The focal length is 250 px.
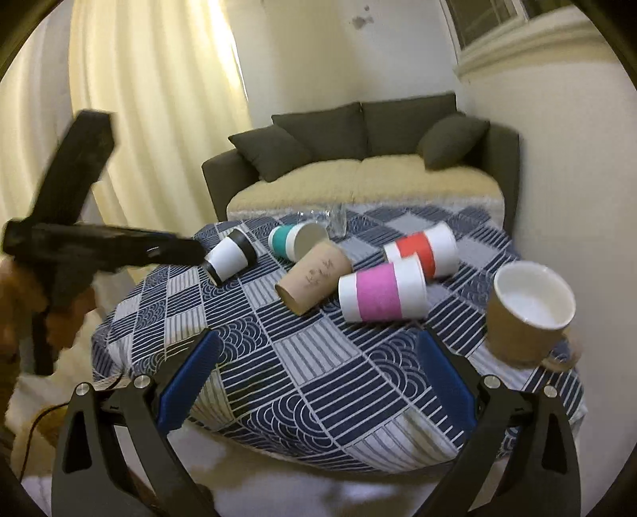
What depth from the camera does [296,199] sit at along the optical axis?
0.932 m

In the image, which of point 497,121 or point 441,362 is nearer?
point 441,362

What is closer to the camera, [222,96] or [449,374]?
[449,374]

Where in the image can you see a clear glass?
[339,219]

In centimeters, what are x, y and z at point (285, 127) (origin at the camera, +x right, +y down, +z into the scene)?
(-17.0, -78.3, 124.1)

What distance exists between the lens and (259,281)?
15.85 inches

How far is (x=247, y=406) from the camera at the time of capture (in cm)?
20.9

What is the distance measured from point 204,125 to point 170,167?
1.301ft

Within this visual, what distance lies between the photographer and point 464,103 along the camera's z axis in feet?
3.235

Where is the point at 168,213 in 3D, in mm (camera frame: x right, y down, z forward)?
(-721, -249, 1027)

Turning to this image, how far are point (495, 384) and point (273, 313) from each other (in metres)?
0.295

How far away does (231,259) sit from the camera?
1.321 ft

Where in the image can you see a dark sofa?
(358, 159)

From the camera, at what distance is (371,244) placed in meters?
0.428

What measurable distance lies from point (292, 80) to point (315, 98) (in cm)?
20.8

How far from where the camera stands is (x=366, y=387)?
20.7cm

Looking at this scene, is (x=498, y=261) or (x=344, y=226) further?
(x=344, y=226)

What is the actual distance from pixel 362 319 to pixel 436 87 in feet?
4.885

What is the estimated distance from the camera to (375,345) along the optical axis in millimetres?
247
